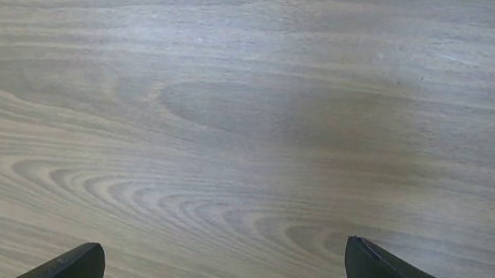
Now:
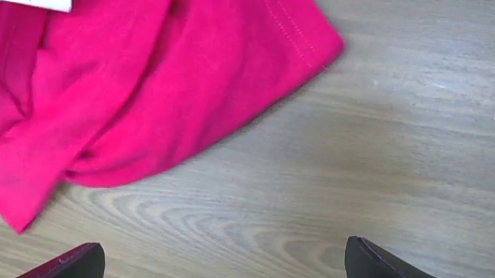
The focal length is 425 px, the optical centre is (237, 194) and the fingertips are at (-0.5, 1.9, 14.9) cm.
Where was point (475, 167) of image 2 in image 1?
[488, 145]
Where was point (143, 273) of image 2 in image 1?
[141, 262]
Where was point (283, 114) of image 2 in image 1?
[282, 92]
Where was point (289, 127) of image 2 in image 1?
[289, 106]
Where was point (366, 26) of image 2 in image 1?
out of view
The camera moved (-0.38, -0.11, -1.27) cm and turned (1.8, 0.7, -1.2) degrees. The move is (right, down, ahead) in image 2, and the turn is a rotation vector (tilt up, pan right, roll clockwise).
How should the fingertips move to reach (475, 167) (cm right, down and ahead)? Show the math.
In image 1: (488, 145)
Lens distortion: small
Corrected for the turn = (488, 145) rotated by (-1.8, -0.7, 1.2) degrees = (481, 164)
Disparity in x = 481 - 475 = 6 px, too small to triangulate
Depth by eye ~ 23.0 cm
Right of the camera = (x - centre x) * depth / focal length = (475 - 237) * 23.0 / 425 = 12.9 cm
Down from the camera = (y - centre y) * depth / focal length = (167 - 194) * 23.0 / 425 = -1.5 cm
From the fingertips = (right, down, depth) - fingertips = (12.9, -1.5, 23.0) - (-0.5, 1.9, 14.9) = (13.4, -3.4, 8.1) cm
Between the fingers? no
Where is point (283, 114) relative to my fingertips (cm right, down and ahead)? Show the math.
In image 1: (282, 92)
Lens distortion: small
Corrected for the turn = (282, 92) rotated by (-1.8, -0.7, 1.2) degrees = (278, 107)
Disparity in y = 107 - 114 = -7 px, too small to triangulate
Depth by eye ~ 25.8 cm
Right of the camera = (x - centre x) * depth / focal length = (283 - 237) * 25.8 / 425 = 2.8 cm
Down from the camera = (y - centre y) * depth / focal length = (114 - 194) * 25.8 / 425 = -4.9 cm
From the fingertips = (right, down, depth) - fingertips = (2.8, -4.9, 25.8) - (-0.5, 1.9, 14.9) = (3.3, -6.8, 10.9) cm
Between the fingers? no
